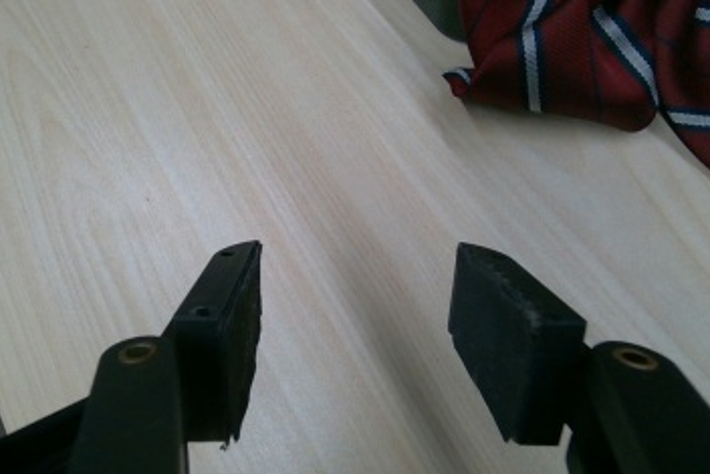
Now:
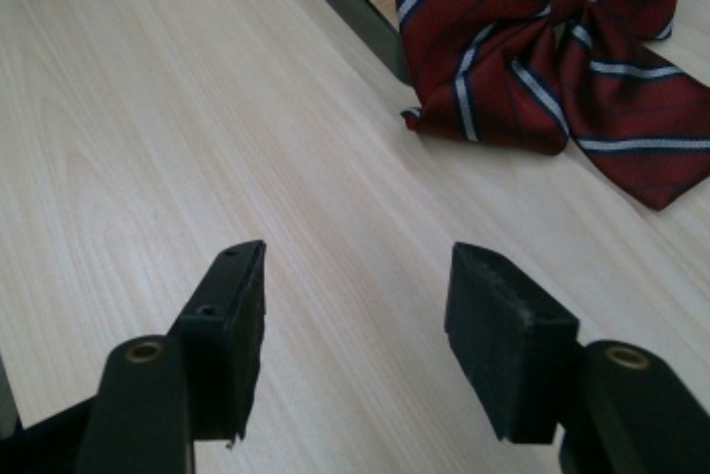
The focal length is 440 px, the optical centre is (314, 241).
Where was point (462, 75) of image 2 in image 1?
[532, 26]
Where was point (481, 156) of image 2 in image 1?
[540, 131]
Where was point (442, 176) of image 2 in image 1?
[492, 155]
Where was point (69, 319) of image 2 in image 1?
[53, 318]
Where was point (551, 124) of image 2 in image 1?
[638, 91]
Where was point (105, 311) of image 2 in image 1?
[94, 310]
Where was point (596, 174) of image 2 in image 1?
[685, 156]
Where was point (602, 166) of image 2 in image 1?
[694, 146]
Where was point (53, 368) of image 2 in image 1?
[38, 373]
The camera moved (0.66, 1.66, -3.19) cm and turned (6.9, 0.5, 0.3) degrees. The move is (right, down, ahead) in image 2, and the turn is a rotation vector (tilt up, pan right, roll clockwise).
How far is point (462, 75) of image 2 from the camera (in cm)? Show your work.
In image 1: (532, 26)
Lens distortion: small
With the camera's turn undone = (532, 26) rotated by (-6.9, -0.5, -0.3) degrees = (516, 88)
Parallax in x = 516 - 462 = 54 px
Pixels from centre = 516 - 314 = 202 px
Depth = (focal length * move right - pixels from centre * move ahead) / parallax = (440 * 0.66 - 202 * (-3.19)) / 54 = (290.4 - (-644.38)) / 54 = 934.78 / 54 = 17.3 cm
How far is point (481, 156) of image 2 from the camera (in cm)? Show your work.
In image 1: (540, 131)
Lens distortion: small
With the camera's turn undone = (540, 131) rotated by (-6.9, -0.5, -0.3) degrees = (530, 185)
Parallax in x = 530 - 481 = 49 px
Pixels from centre = 530 - 314 = 216 px
Depth = (focal length * move right - pixels from centre * move ahead) / parallax = (440 * 0.66 - 216 * (-3.19)) / 49 = (290.4 - (-689.04)) / 49 = 979.44 / 49 = 20.0 cm
